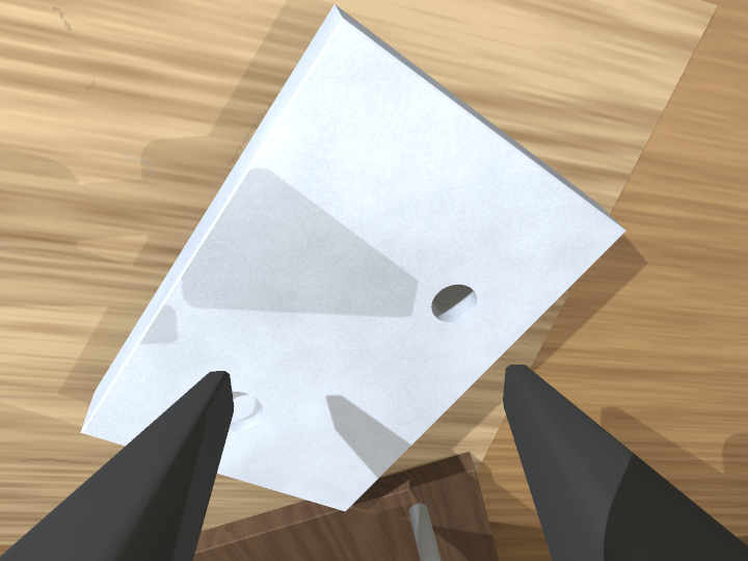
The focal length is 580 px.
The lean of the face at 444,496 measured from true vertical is 90°.
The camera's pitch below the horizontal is 55°.
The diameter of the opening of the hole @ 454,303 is 0.5 in.
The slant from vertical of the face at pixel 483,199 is 90°.
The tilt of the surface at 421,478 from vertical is 1°.
